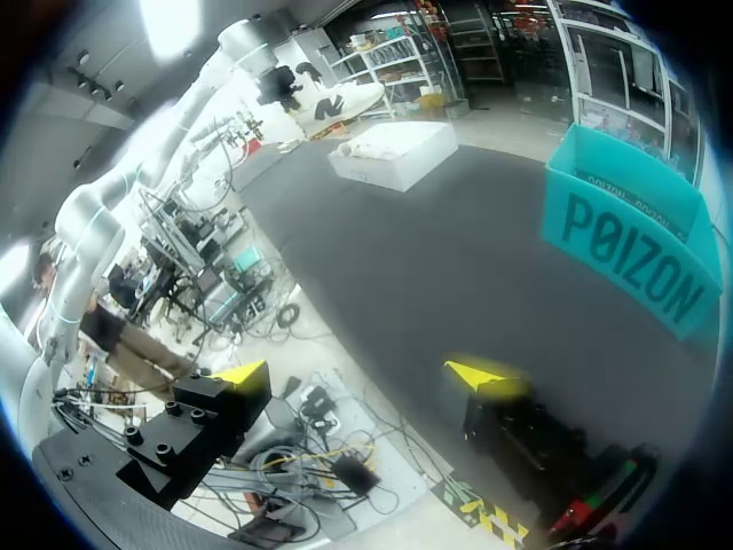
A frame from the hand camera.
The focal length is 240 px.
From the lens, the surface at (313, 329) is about 151.5cm away.
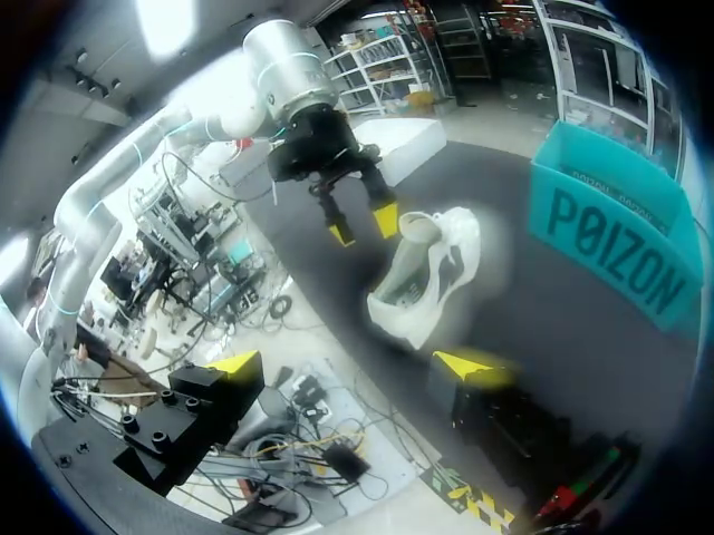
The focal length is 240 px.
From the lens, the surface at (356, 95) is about 418.5cm away.
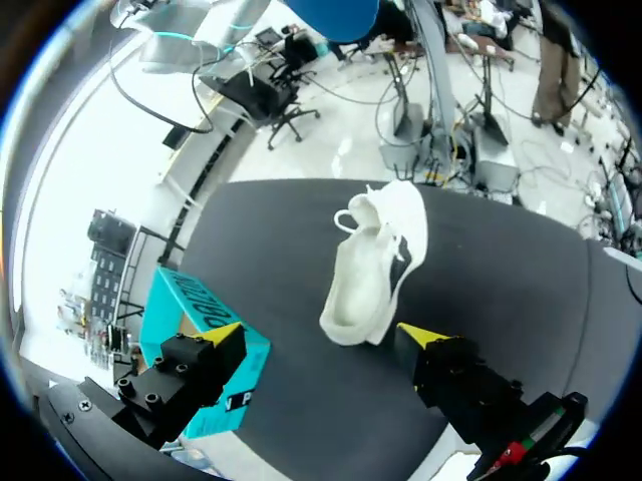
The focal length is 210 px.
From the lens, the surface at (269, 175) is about 193.0cm away.
